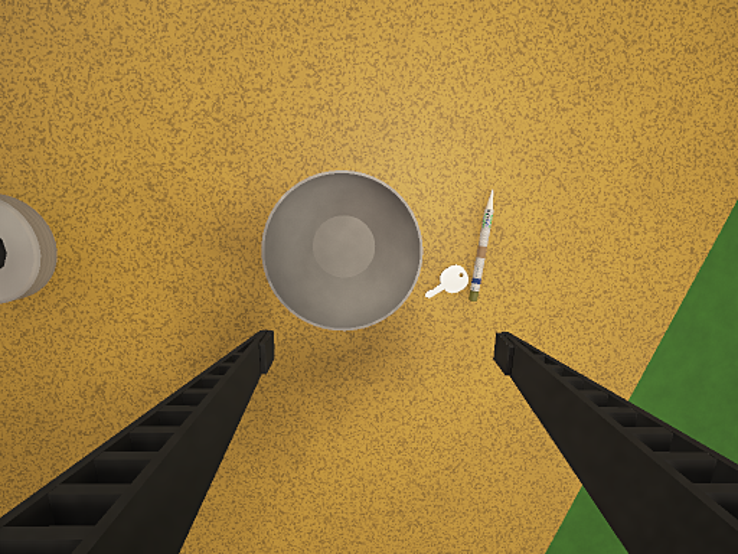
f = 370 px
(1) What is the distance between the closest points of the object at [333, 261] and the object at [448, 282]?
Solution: 1.6in
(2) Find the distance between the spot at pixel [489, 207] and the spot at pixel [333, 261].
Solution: 5.7in
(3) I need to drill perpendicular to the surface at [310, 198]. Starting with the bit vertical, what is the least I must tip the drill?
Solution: 56°
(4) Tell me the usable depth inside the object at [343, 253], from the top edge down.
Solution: 1.9in
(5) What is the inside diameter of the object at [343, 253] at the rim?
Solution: 4.6in
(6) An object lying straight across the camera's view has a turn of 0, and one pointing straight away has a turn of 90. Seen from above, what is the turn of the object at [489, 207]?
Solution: 83°
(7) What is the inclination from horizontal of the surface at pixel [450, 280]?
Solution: 1°
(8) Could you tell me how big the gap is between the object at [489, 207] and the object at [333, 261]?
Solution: 2.7in
